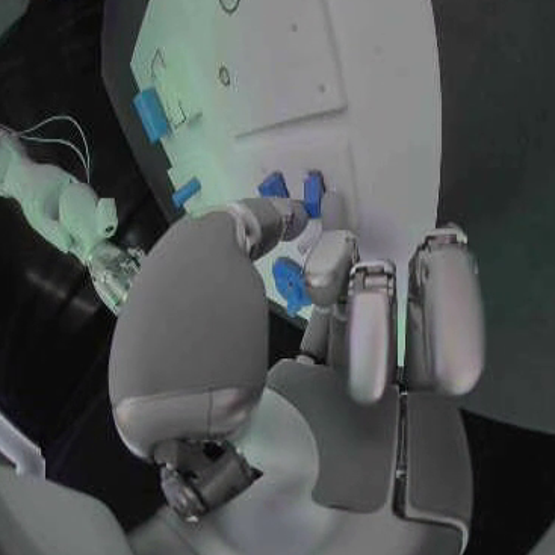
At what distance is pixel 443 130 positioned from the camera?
7.0 centimetres

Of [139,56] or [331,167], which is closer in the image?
[331,167]

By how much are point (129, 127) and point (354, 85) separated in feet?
1.669

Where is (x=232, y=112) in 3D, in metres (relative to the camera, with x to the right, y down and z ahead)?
(-0.039, -0.107, 0.146)

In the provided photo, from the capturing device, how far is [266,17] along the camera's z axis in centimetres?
8.0

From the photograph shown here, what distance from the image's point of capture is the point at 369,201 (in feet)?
0.410

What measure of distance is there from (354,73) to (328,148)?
42 mm

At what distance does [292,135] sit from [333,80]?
0.159 feet

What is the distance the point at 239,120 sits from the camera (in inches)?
5.76

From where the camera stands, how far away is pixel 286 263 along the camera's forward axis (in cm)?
23.7

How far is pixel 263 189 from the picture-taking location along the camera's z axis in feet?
0.499

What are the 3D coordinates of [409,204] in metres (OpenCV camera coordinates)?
(0.080, -0.034, 0.107)

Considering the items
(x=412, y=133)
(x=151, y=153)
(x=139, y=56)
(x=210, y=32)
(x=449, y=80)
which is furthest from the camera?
(x=151, y=153)

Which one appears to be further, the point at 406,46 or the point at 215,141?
the point at 215,141

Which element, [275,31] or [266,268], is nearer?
[275,31]

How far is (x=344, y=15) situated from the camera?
0.209 ft

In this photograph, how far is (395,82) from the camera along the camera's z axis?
0.072m

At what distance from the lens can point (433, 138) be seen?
75 mm

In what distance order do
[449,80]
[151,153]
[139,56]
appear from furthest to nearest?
[151,153] → [139,56] → [449,80]

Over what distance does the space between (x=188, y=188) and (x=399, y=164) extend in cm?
24.2

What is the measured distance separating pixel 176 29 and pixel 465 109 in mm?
235

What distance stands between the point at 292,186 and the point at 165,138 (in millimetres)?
245

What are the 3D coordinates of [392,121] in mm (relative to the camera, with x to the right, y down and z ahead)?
(60, -64, 85)
